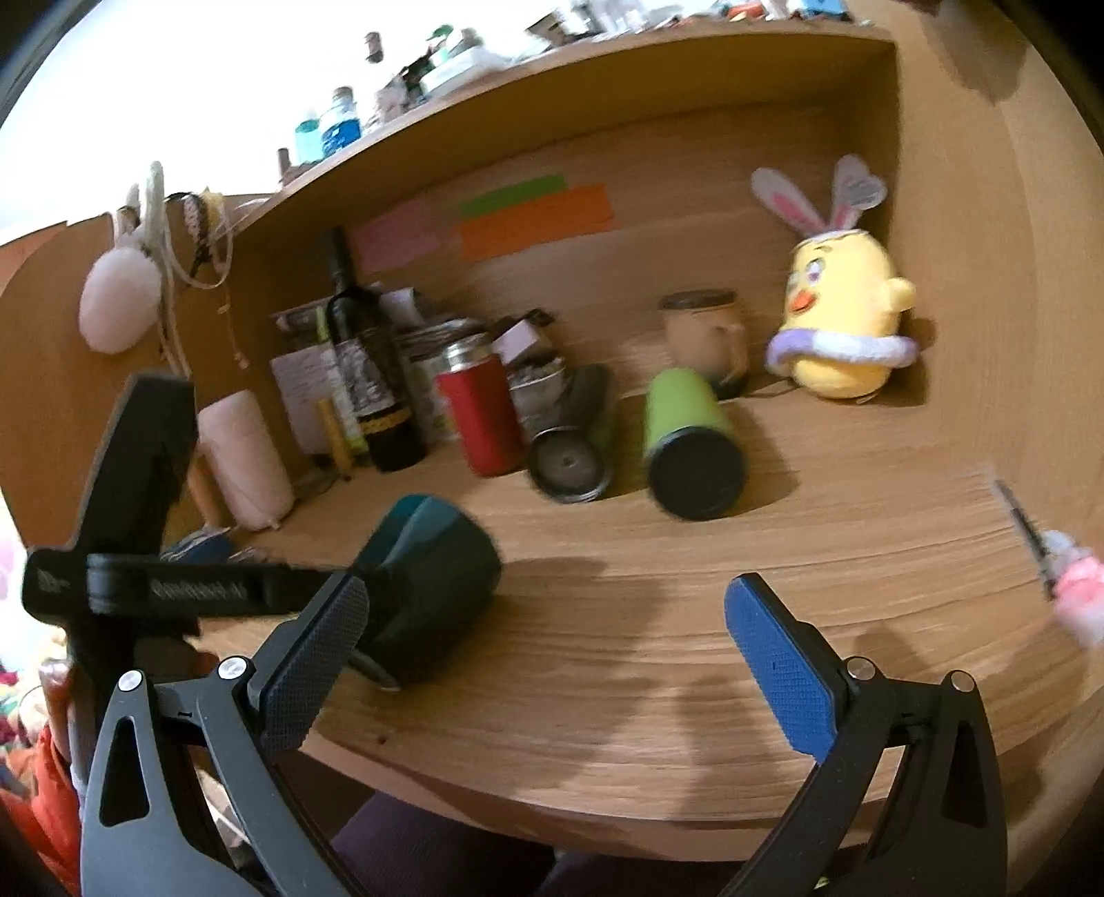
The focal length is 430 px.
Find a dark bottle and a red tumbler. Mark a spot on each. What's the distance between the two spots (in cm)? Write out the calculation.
Dark bottle: pixel (372, 372), depth ≈ 43.5 cm
Red tumbler: pixel (479, 413), depth ≈ 37.7 cm
Gap in the image plane ≈ 14.1 cm
Depth gap = 43.5 - 37.7 = 5.8 cm
Straight-line distance = sqrt(gap in the image plane^2 + depth gap^2) = sqrt(14.1^2 + 5.8^2) = 15.2 cm
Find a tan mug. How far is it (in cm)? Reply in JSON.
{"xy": [703, 331], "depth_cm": 40.8}
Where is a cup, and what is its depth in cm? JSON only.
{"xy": [432, 587], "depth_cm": 18.7}
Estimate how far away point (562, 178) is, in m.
0.455
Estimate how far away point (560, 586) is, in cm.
24.1
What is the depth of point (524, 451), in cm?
41.0
